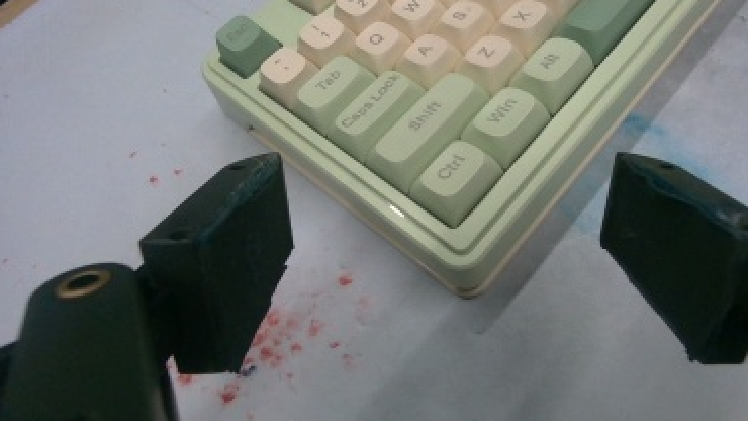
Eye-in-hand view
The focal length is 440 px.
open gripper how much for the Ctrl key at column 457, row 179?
22 millimetres

